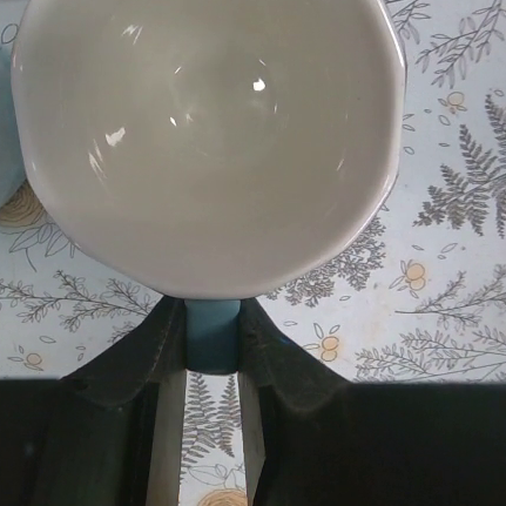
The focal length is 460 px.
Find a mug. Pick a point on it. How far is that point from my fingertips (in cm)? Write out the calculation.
Where the fingertips would meet: at (213, 300), depth ≈ 14.9 cm
Mug: at (209, 105), depth ≈ 11.7 cm
Forward = object depth - fingertip depth = 11.7 - 14.9 = -3.2 cm
Right of the fingertips ≈ -0.1 cm
Down from the fingertips ≈ -5.3 cm
Distance = sqrt(forward^2 + right^2 + down^2) = sqrt((-3.2)^2 + (-0.1)^2 + (-5.3)^2) = 6.2 cm
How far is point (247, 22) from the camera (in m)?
0.105
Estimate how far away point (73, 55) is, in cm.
10.2
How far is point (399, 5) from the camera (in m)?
0.206
